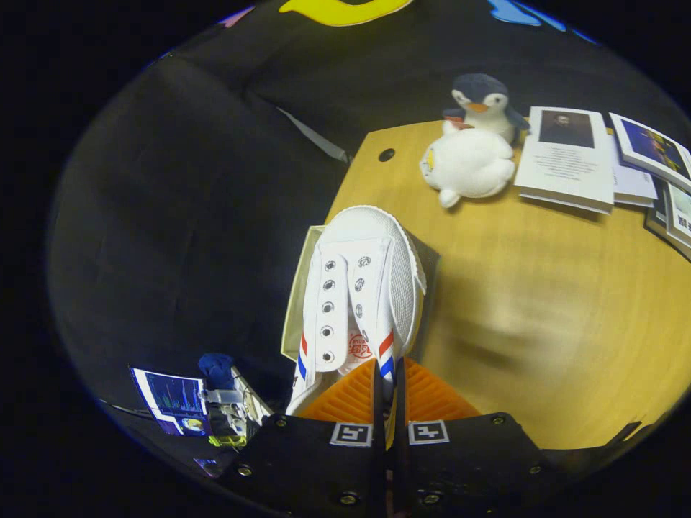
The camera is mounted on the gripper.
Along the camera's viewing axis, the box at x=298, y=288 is 40.4 cm out.
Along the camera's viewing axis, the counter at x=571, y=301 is 22.7 cm out.
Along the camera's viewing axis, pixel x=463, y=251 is 38.9 cm out.
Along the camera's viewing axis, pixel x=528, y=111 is 33.9 cm out.
